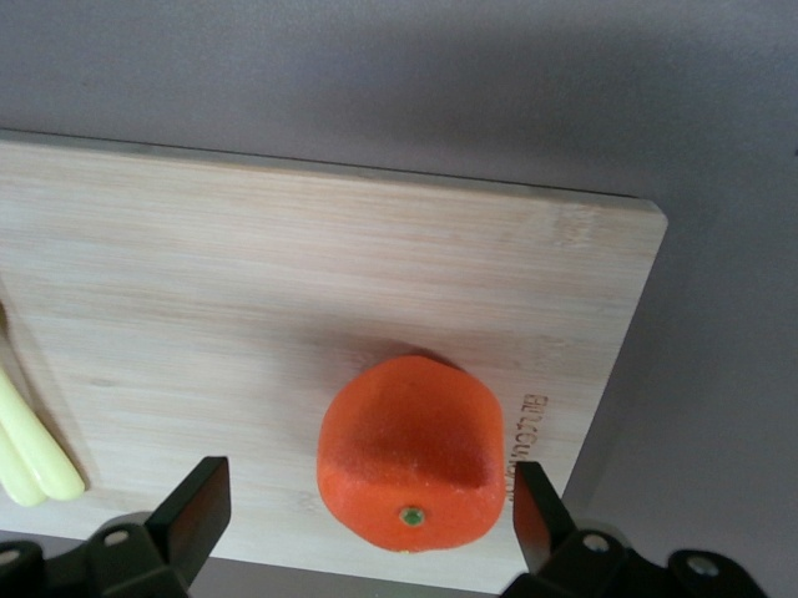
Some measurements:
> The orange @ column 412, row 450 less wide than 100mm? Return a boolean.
true
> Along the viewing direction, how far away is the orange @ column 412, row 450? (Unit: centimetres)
~15.8cm
